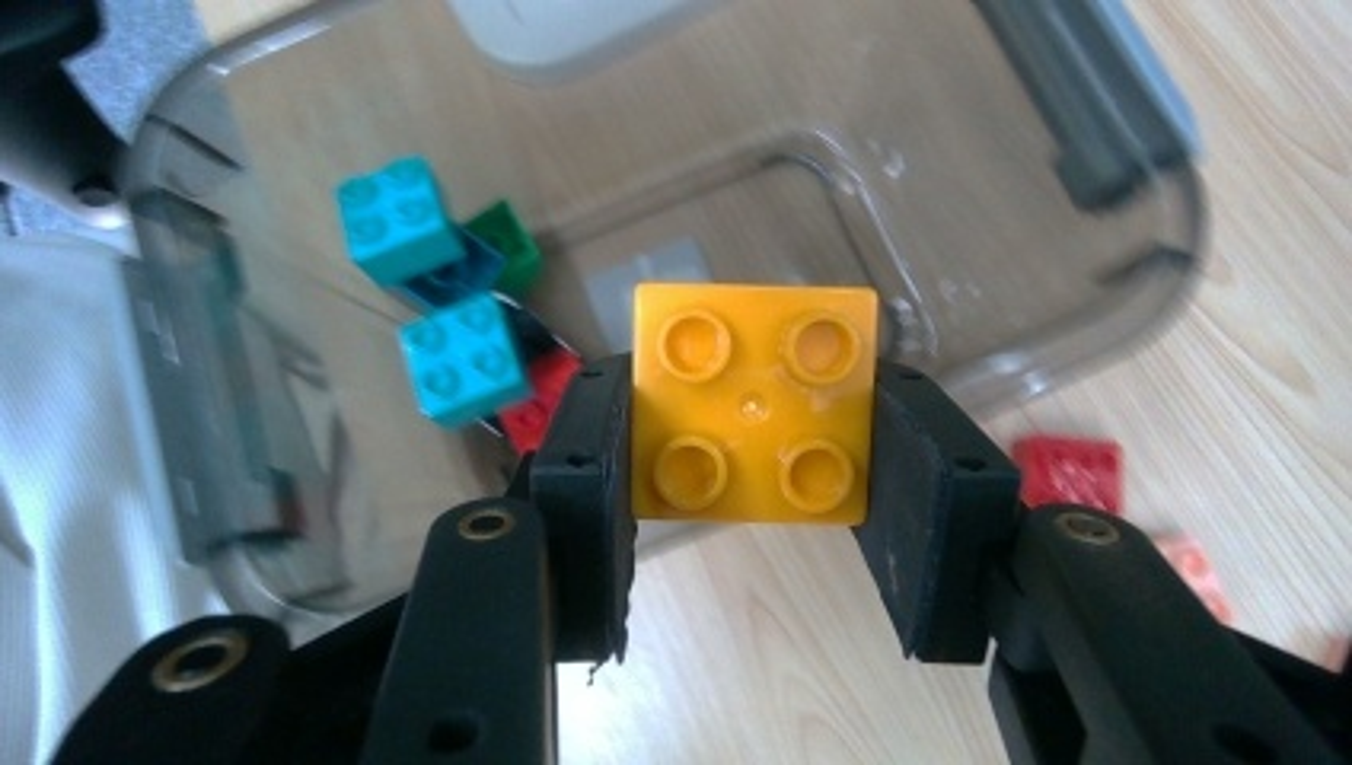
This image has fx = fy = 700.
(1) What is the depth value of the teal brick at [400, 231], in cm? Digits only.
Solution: 22.3
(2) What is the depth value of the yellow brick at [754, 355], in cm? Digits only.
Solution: 10.1
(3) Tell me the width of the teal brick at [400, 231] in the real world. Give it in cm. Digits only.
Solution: 3.2
